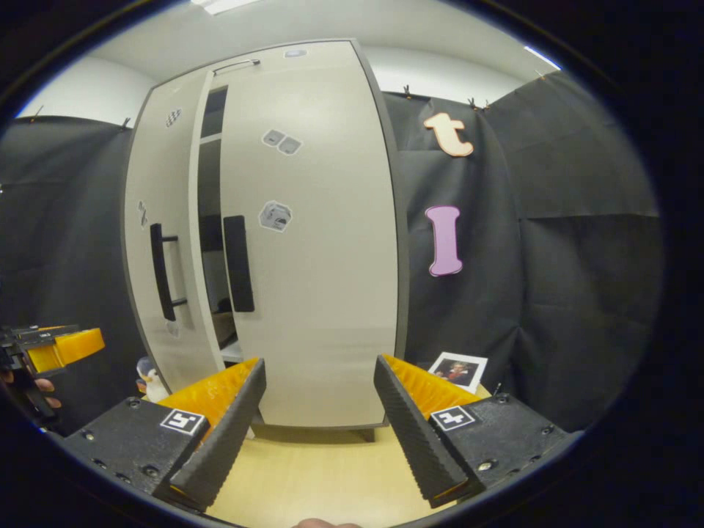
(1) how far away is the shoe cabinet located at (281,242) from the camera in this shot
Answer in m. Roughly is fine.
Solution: 0.31 m.
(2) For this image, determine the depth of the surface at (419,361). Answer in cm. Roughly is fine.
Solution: 97 cm.
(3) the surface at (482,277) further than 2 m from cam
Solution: Nope.
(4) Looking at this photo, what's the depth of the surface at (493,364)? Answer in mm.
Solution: 906 mm.
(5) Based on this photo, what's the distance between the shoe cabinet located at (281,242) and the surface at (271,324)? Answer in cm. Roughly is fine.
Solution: 14 cm.
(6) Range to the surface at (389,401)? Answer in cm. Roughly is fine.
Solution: 11 cm.
